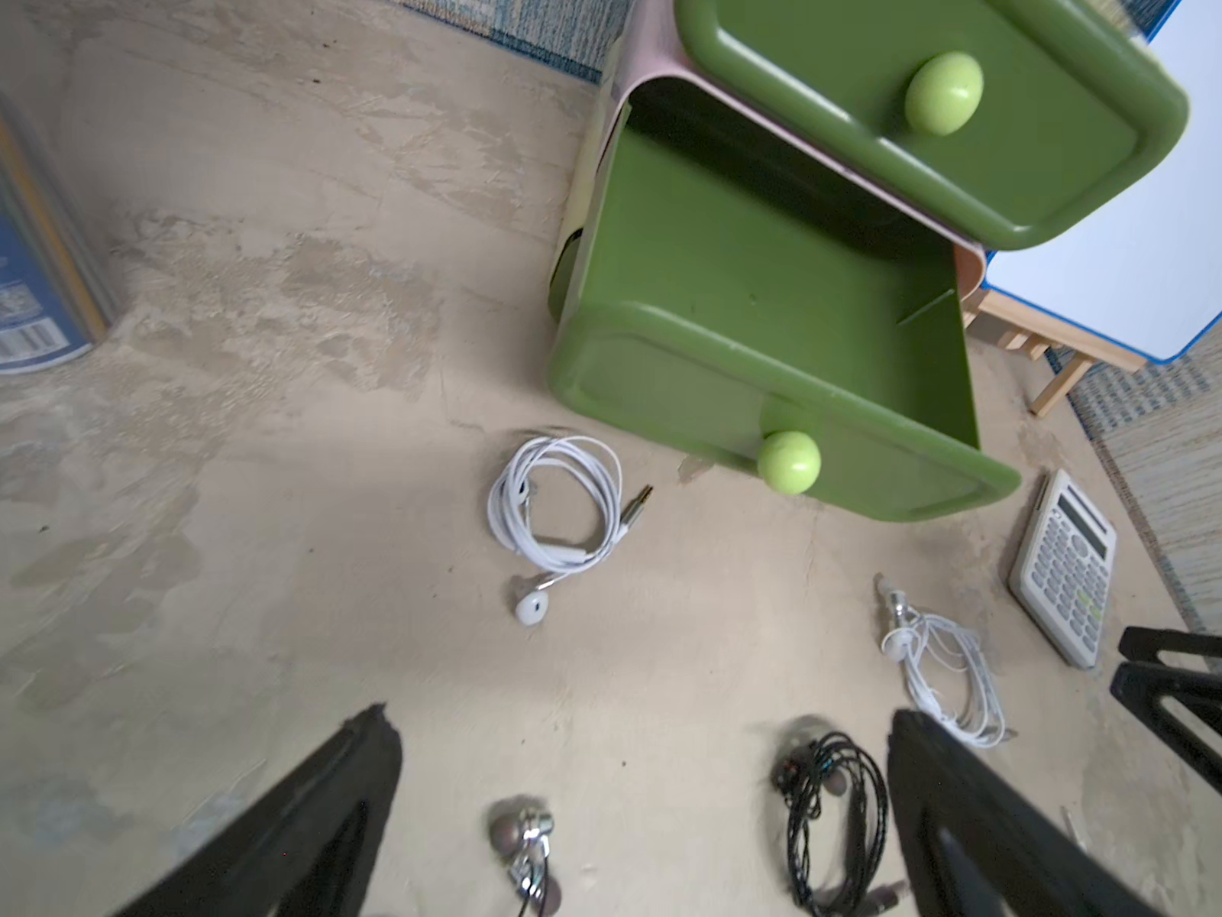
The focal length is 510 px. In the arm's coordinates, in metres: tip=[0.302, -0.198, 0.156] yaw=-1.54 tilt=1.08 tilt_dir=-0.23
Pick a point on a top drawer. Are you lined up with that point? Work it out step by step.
Top drawer: at (1076, 122)
Spot straight below the gripper: (496, 761)
Error right in the image ≈ 0.129 m
Error up in the image ≈ 0.176 m
Image right, in the arm's axes = (cos(yaw), sin(yaw)) = (cos(-1.54), sin(-1.54)) = (0.031, -1.000)
Image up, in the arm's axes = (-sin(yaw), cos(yaw)) = (1.000, 0.031)
Move = error right × image right + error up × image up = 0.129 × (0.031, -1.000) + 0.176 × (1.000, 0.031) = (0.180, -0.124) m
Target = tip + move = (0.302, -0.198) + (0.180, -0.124) = (0.482, -0.322) m
Distance to move = √(0.180² + (-0.124)²) = 0.219 m
Lined up (within 0.02 m)? 0.219 ≥ 0.02, so no
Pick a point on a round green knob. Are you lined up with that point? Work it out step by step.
Round green knob: at (943, 93)
Spot straight below the gripper: (496, 761)
Error right in the image ≈ 0.078 m
Error up in the image ≈ 0.175 m
Image right, in the arm's axes = (cos(yaw), sin(yaw)) = (cos(-1.54), sin(-1.54)) = (0.031, -1.000)
Image up, in the arm's axes = (-sin(yaw), cos(yaw)) = (1.000, 0.031)
Move = error right × image right + error up × image up = 0.078 × (0.031, -1.000) + 0.175 × (1.000, 0.031) = (0.177, -0.073) m
Target = tip + move = (0.302, -0.198) + (0.177, -0.073) = (0.479, -0.271) m
Distance to move = √(0.177² + (-0.073)²) = 0.191 m
Lined up (within 0.02 m)? 0.191 ≥ 0.02, so no
